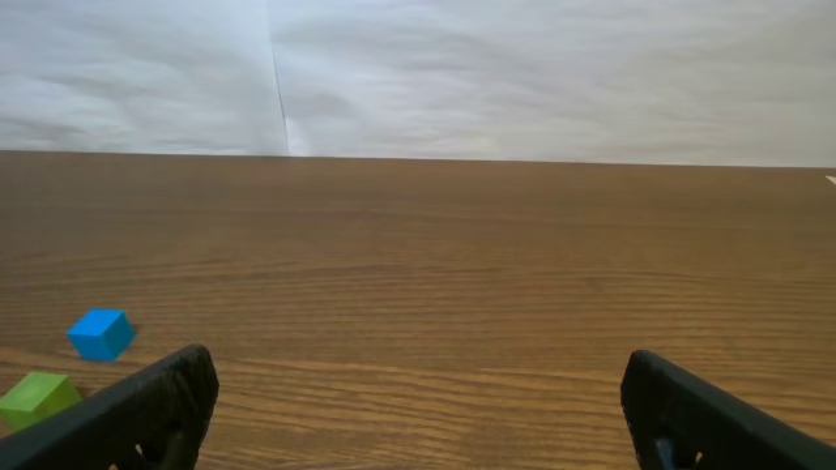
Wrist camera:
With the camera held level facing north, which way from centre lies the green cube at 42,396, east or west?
west

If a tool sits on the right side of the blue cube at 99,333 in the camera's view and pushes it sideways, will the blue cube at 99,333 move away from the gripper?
yes

